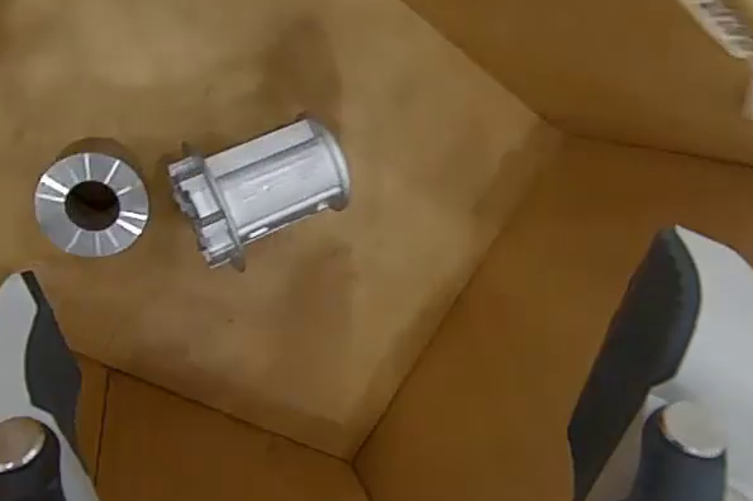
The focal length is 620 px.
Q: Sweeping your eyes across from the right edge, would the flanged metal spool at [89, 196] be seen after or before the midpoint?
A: after
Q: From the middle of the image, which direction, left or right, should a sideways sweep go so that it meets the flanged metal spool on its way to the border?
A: left
